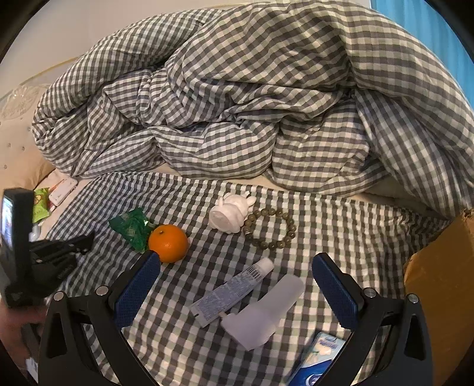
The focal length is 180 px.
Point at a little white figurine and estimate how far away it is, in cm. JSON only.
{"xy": [230, 215], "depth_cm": 25.0}
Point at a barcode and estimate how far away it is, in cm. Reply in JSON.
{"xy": [254, 273], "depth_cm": 20.9}
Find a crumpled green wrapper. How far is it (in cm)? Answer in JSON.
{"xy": [132, 230], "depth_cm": 24.5}
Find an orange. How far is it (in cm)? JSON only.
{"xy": [168, 243], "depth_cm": 21.9}
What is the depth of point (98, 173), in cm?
38.1
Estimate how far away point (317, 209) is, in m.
0.278
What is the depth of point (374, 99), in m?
0.186
